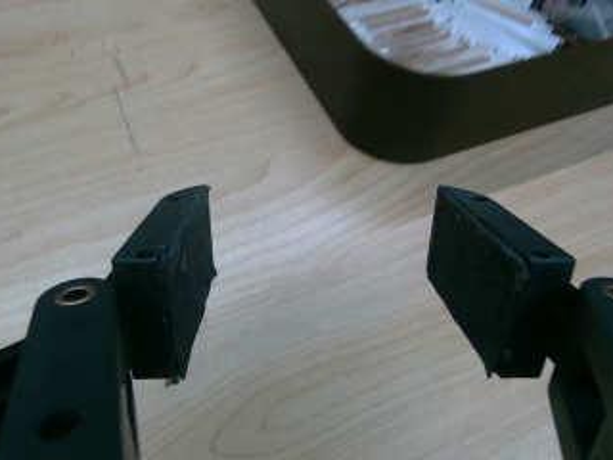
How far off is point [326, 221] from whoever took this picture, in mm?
221 mm

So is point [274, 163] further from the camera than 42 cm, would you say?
no

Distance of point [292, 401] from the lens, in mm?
174 mm

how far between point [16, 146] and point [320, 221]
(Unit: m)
0.18 m

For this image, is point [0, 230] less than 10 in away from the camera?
yes

